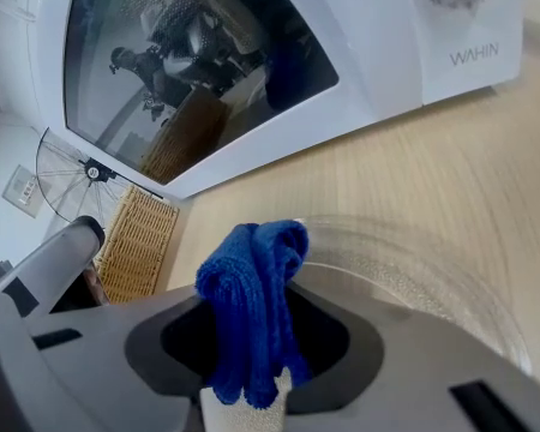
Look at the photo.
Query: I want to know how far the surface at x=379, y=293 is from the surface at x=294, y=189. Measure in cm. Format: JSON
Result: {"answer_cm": 10.1}
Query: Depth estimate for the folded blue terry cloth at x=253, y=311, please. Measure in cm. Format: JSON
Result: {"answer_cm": 8.0}
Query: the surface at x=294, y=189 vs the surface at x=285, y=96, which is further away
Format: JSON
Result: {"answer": "surface at x=294, y=189"}
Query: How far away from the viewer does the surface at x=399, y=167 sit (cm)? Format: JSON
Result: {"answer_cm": 10.4}
